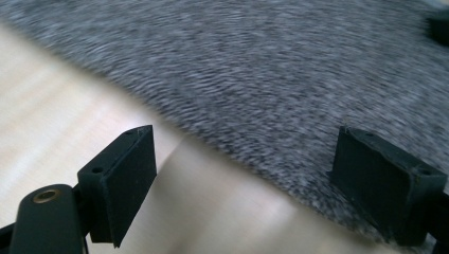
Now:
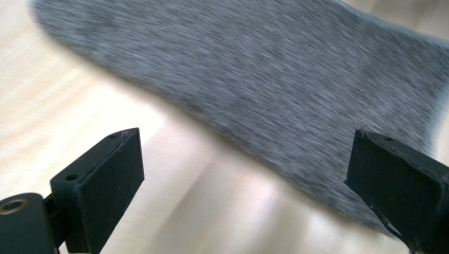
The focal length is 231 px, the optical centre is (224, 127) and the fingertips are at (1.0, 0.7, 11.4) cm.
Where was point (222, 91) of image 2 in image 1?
[202, 86]
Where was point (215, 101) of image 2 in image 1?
[193, 99]
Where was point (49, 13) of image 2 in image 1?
out of view
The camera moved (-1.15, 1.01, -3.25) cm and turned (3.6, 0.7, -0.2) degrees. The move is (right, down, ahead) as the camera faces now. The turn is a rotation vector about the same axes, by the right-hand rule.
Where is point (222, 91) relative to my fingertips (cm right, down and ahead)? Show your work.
Match in image 1: (202, 86)
Lens distortion: small
Without the rotation = (202, 86) rotated by (-3.6, -0.7, 0.2) degrees = (199, 101)
Parallax in x = 199 - 222 = -23 px
Pixels from centre = 199 - 224 = -25 px
Depth = (focal length * move right - pixels from centre * move ahead) / parallax = (231 * (-1.15) - (-25) * (-3.25)) / (-23) = (-265.65 - 81.25) / (-23) = -346.9 / (-23) = 15.1 cm
Right of the camera = (x - centre x) * depth / focal length = (222 - 224) * 15.1 / 231 = -0.1 cm
Down from the camera = (y - centre y) * depth / focal length = (91 - 127) * 15.1 / 231 = -2.4 cm
Offset = (right, down, depth) - fingertips = (-0.1, -2.4, 15.1) - (1.0, 0.7, 11.4) = (-1.1, -3.1, 3.7) cm
Is that point where the fingertips would close? no
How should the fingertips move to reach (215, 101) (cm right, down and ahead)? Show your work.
Match in image 1: (193, 99)
Lens distortion: small
Without the rotation = (193, 99) rotated by (-3.6, -0.7, 0.2) degrees = (190, 113)
Parallax in x = 190 - 215 = -25 px
Pixels from centre = 190 - 224 = -34 px
Depth = (focal length * move right - pixels from centre * move ahead) / parallax = (231 * (-1.15) - (-34) * (-3.25)) / (-25) = (-265.65 - 110.5) / (-25) = -376.15 / (-25) = 15.0 cm
Right of the camera = (x - centre x) * depth / focal length = (215 - 224) * 15.0 / 231 = -0.6 cm
Down from the camera = (y - centre y) * depth / focal length = (101 - 127) * 15.0 / 231 = -1.7 cm
Offset = (right, down, depth) - fingertips = (-0.6, -1.7, 15.0) - (1.0, 0.7, 11.4) = (-1.6, -2.4, 3.6) cm
Is that point where the fingertips would close? no
